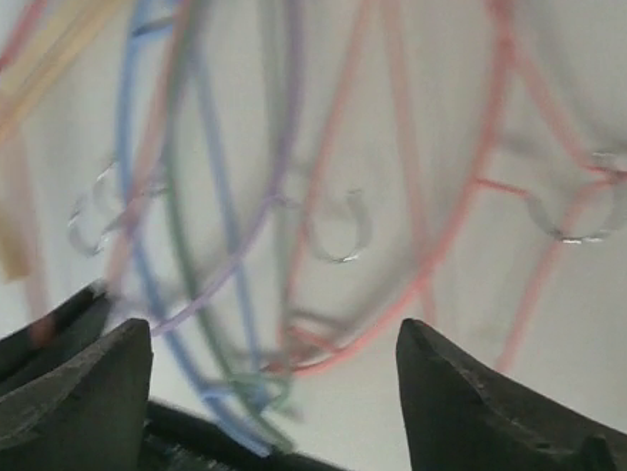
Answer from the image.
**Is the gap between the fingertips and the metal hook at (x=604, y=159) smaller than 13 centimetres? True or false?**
false

